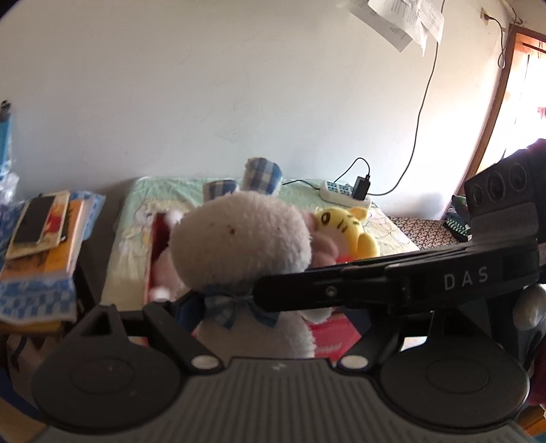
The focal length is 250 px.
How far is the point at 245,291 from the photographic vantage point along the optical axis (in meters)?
0.113

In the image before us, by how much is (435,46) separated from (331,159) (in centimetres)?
67.4

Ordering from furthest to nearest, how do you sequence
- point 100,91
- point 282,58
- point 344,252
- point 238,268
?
1. point 282,58
2. point 100,91
3. point 344,252
4. point 238,268

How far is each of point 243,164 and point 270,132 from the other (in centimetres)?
12.8

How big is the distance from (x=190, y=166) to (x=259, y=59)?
36.1 centimetres

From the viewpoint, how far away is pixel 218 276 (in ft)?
0.362

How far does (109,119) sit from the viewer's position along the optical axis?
51.5cm

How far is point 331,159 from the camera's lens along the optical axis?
858 mm

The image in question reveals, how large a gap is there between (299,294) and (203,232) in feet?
0.167

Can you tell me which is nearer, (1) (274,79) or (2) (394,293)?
(2) (394,293)

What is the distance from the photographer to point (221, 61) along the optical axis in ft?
1.796

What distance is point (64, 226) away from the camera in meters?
0.395

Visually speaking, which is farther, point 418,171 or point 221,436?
point 418,171

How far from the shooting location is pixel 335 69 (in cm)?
66.0

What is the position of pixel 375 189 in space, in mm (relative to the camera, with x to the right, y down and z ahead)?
(388, -155, 1014)

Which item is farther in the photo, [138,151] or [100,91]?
[138,151]

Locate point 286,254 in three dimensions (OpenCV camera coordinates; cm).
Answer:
(0.2, 1.3, 11.4)

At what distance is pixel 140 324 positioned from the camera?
0.265 feet

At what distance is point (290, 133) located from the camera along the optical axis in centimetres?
74.8

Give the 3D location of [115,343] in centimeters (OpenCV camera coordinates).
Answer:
(-5.0, 3.5, 5.8)

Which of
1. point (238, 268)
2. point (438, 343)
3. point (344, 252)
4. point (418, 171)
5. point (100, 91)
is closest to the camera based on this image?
point (438, 343)

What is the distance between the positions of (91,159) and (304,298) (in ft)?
2.438

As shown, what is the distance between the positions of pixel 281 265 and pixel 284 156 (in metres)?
0.717
